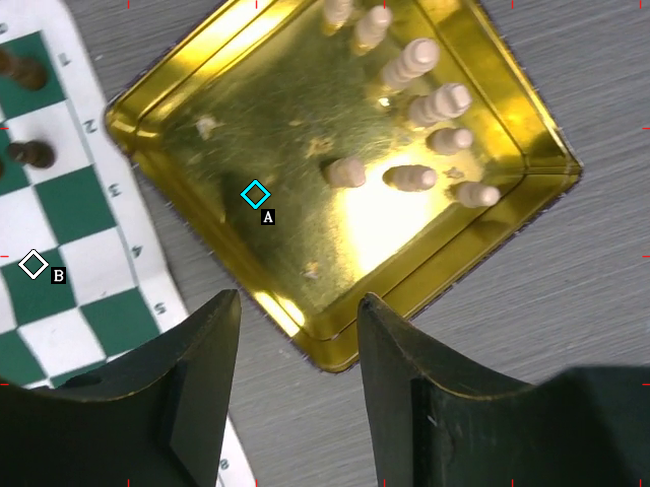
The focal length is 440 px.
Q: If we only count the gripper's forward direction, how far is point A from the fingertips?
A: 10.6 centimetres.
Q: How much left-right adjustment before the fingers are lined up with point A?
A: 2.5 centimetres to the left.
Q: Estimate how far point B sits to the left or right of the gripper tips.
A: 15.4 centimetres to the left.
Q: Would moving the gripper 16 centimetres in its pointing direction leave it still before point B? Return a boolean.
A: False
